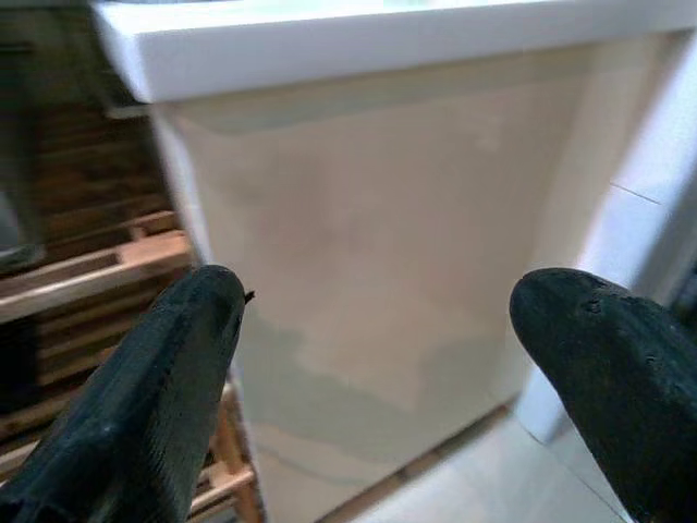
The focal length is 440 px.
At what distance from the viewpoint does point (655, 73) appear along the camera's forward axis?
52.1 centimetres

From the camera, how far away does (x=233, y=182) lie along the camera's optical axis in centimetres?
31.2

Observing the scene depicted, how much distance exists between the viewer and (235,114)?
0.912 feet

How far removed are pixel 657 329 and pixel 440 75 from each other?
0.319 meters

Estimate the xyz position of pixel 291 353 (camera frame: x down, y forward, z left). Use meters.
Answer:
(0.102, 0.457, 0.059)

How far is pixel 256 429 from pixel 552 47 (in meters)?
0.493

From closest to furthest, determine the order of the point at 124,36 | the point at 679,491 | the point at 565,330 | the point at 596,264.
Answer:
1. the point at 679,491
2. the point at 565,330
3. the point at 124,36
4. the point at 596,264

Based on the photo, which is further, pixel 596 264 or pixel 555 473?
pixel 555 473

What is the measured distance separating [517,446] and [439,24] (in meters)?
0.897

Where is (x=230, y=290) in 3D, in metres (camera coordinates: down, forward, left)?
(0.007, 0.091, 0.024)

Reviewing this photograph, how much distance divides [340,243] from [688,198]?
52.0 centimetres

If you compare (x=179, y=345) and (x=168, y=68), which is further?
(x=168, y=68)

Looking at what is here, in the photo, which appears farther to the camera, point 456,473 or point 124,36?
point 456,473

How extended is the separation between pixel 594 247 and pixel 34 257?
27.17 inches

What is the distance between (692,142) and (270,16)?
529 millimetres

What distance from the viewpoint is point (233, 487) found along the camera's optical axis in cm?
57.3

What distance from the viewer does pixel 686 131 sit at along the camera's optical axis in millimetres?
522

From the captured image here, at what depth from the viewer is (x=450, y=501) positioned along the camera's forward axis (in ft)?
2.802

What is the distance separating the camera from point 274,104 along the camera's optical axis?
28.5 centimetres

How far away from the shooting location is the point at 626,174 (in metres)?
0.590

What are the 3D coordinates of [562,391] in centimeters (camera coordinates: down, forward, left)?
(2.7, 8.6, -4.2)

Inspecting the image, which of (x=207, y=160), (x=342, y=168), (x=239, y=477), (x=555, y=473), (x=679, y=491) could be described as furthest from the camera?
(x=555, y=473)

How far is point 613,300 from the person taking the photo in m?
0.074
